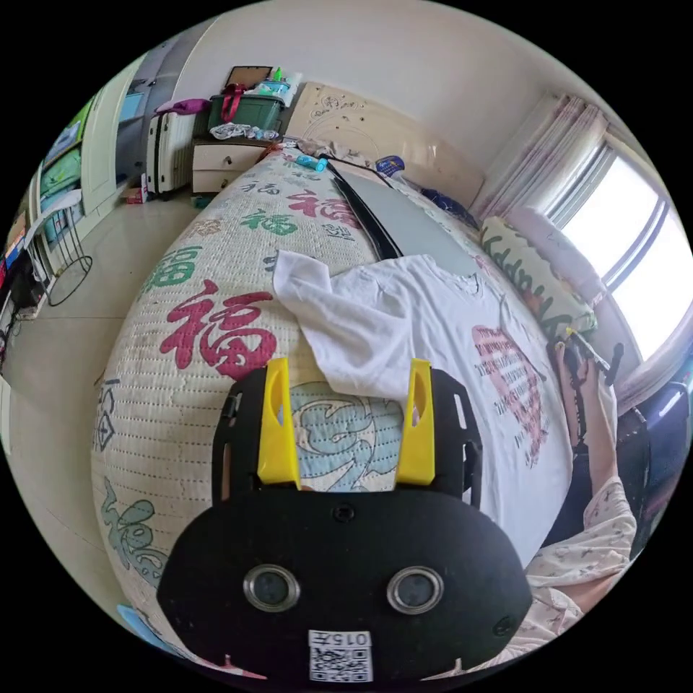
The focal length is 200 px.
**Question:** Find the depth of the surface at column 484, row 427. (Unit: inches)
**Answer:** 12.9 in.

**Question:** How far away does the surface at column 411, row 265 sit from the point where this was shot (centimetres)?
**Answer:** 53.5 cm.

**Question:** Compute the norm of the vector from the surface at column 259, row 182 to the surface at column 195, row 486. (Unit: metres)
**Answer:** 0.997 m.

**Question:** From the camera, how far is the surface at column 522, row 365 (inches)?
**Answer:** 20.9 in.

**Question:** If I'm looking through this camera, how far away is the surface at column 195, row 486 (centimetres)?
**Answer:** 14.2 cm.

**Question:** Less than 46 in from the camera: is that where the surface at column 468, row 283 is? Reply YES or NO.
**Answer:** YES.

